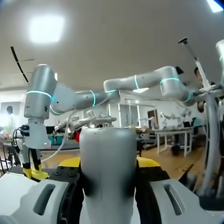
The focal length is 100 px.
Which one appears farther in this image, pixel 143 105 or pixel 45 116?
pixel 143 105

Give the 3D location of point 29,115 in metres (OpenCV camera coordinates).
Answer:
(-0.253, 0.007, 0.224)

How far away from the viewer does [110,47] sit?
72.75 inches

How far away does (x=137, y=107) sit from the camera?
5.352 metres

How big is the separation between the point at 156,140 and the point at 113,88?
4.352 m

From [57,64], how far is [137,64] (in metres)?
2.168

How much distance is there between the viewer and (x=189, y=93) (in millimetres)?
542

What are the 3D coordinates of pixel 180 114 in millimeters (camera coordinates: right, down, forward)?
(2464, 54, 2955)

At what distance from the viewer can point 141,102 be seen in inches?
205.29

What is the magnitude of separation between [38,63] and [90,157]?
285.7cm

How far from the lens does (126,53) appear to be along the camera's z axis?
204.3 centimetres

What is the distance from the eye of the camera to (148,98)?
5.230 m

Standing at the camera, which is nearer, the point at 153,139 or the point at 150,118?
the point at 153,139

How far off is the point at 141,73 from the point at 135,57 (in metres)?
0.827

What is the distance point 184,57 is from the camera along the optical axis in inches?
74.86

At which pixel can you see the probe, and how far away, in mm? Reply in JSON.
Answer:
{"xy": [108, 177], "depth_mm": 67}

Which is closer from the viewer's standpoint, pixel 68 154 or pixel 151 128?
pixel 68 154

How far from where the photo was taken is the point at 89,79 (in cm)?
313.9
